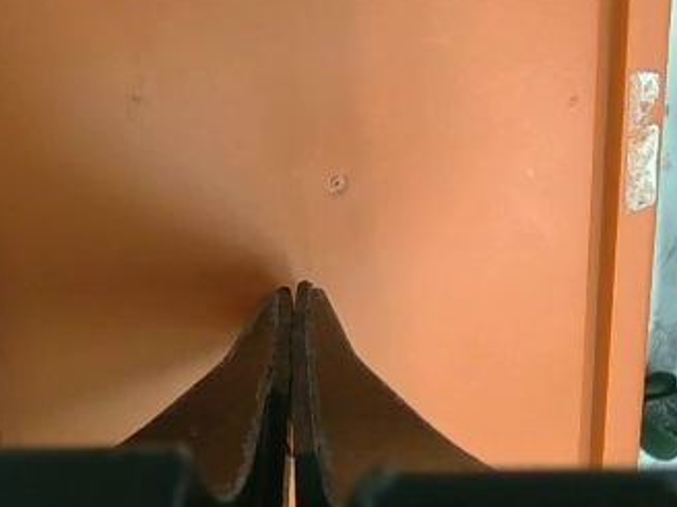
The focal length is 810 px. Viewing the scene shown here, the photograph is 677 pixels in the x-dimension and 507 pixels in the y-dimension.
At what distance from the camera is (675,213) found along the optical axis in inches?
16.70

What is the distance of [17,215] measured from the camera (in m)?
0.123

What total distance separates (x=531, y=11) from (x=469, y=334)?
0.226 feet

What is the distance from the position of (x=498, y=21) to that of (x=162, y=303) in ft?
0.274

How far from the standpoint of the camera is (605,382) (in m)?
0.202

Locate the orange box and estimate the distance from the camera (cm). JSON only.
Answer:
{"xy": [248, 15], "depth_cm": 13.2}

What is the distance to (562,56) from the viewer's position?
0.167m

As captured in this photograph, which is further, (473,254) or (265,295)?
(473,254)

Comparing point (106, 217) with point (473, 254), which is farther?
point (473, 254)

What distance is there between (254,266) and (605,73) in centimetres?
8.7

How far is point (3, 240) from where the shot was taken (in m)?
0.123

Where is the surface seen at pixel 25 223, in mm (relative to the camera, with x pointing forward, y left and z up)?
(124, 49, 5)

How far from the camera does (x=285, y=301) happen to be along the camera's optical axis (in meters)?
0.139

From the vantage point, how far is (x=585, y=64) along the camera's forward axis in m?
0.170

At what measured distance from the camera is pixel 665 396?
434 millimetres

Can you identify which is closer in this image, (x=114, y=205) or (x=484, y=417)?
(x=114, y=205)

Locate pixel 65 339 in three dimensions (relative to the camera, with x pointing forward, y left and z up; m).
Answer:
(0.133, 0.045, -0.014)
